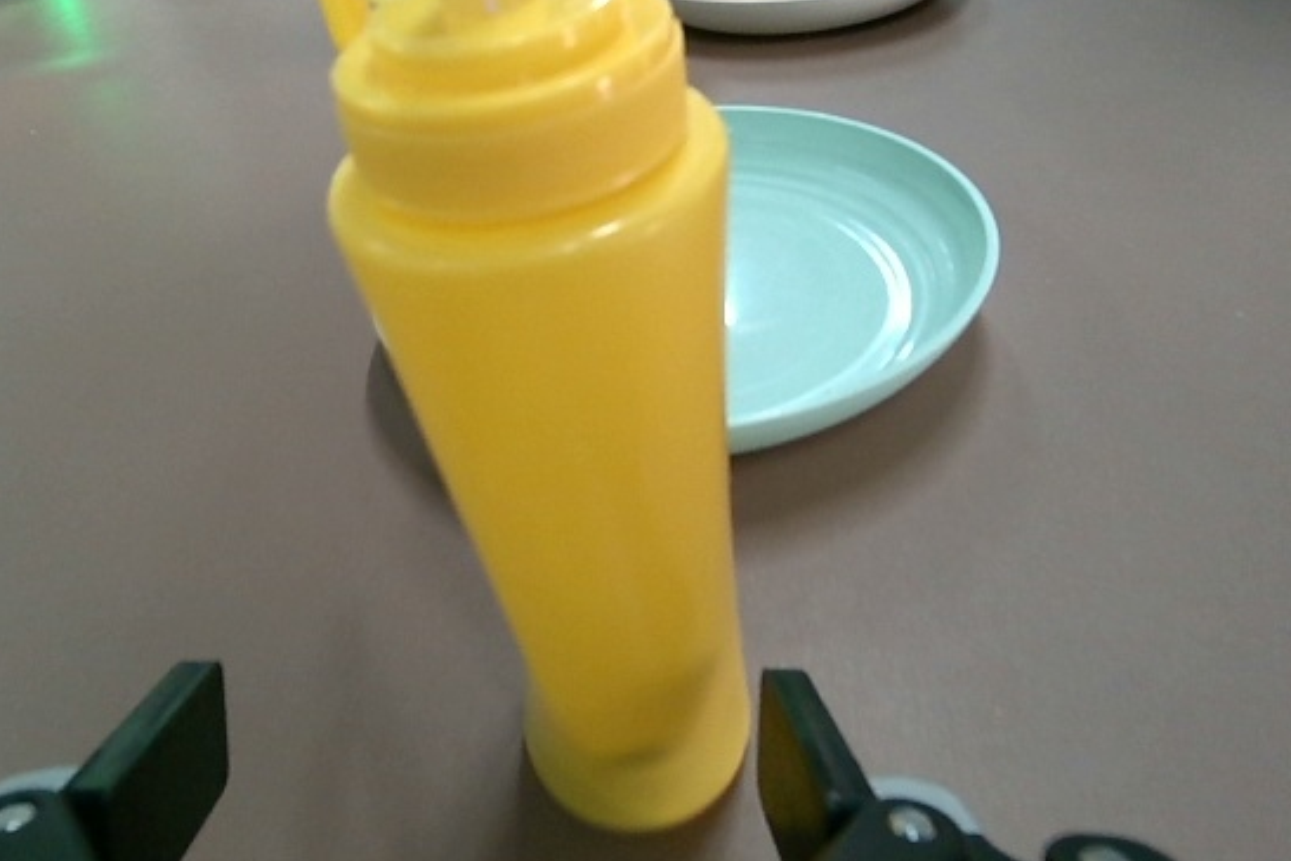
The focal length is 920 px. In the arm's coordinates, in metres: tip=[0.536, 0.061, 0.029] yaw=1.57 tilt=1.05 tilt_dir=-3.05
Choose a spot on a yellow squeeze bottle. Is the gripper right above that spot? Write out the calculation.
Yellow squeeze bottle: pixel (532, 187)
Where the gripper would land: (525, 759)
Error right in the image ≈ 0.025 m
Error up in the image ≈ -0.017 m (as if seen from straight overhead; perspective puts the point's pixel above the landing spot)
Image right, in the arm's axes = (cos(yaw), sin(yaw)) = (cos(1.57), sin(1.57)) = (0.001, 1.000)
Image up, in the arm's axes = (-sin(yaw), cos(yaw)) = (-1.000, 0.001)
Move = error right × image right + error up × image up = 0.025 × (0.001, 1.000) + (-0.017) × (-1.000, 0.001) = (0.017, 0.025) m
Target = tip + move = (0.536, 0.061) + (0.017, 0.025) = (0.553, 0.086) m
Distance to move = √(0.017² + 0.025²) = 0.030 m
Lined up (within 0.02 m)? 0.030 ≥ 0.02, so no
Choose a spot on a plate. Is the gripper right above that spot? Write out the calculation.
Plate: pixel (862, 244)
Where the gripper would land: (525, 759)
Error right in the image ≈ 0.112 m
Error up in the image ≈ 0.172 m
Image right, in the arm's axes = (cos(yaw), sin(yaw)) = (cos(1.57), sin(1.57)) = (0.001, 1.000)
Image up, in the arm's axes = (-sin(yaw), cos(yaw)) = (-1.000, 0.001)
Move = error right × image right + error up × image up = 0.112 × (0.001, 1.000) + 0.172 × (-1.000, 0.001) = (-0.172, 0.112) m
Target = tip + move = (0.536, 0.061) + (-0.172, 0.112) = (0.364, 0.173) m
Distance to move = √((-0.172)² + 0.112²) = 0.205 m
Lined up (within 0.02 m)? 0.205 ≥ 0.02, so no
